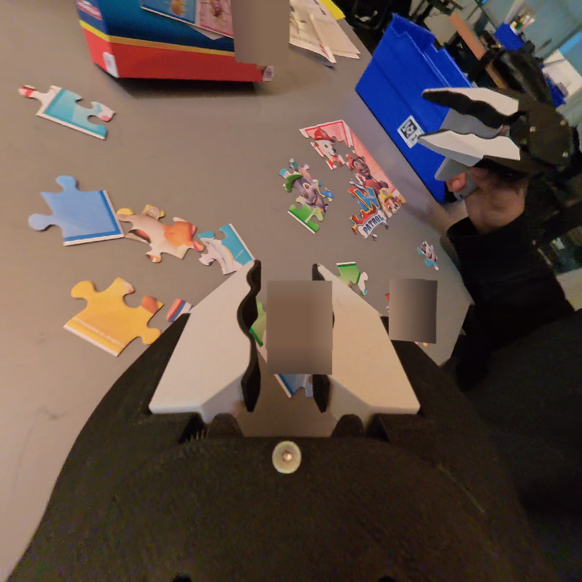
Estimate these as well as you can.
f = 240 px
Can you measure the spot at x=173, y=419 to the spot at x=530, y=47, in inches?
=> roughly 111 in
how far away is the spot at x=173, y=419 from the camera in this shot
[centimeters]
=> Depth: 6 cm.
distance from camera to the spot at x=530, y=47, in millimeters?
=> 1641 mm.
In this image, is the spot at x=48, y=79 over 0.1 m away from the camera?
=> yes
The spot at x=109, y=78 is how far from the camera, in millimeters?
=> The camera is 207 mm from the spot at x=109, y=78.
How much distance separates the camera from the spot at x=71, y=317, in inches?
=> Maybe 5 in.
